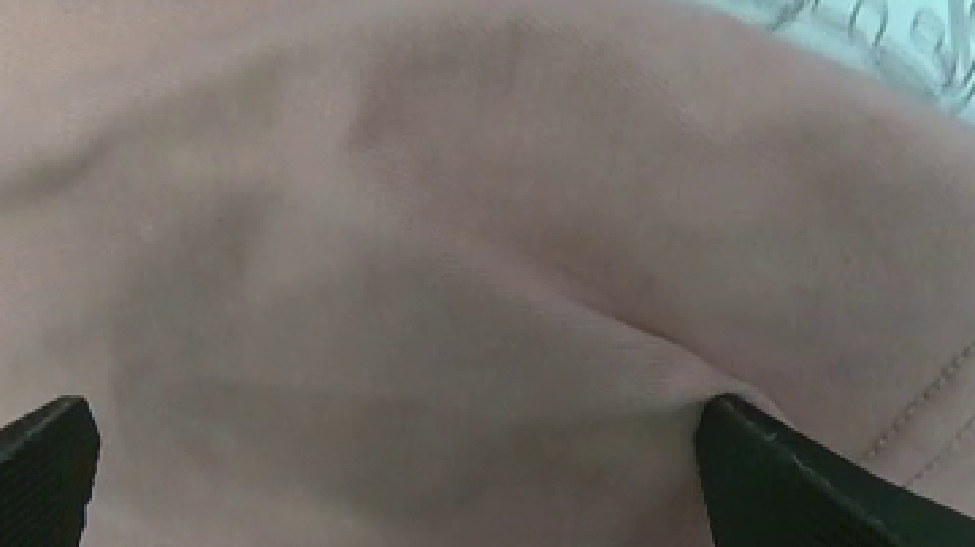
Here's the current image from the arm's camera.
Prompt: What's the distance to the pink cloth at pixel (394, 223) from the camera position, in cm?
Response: The depth is 14.7cm.

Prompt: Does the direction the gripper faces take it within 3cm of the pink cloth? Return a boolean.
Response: true

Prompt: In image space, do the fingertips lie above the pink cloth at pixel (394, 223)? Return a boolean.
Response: False.

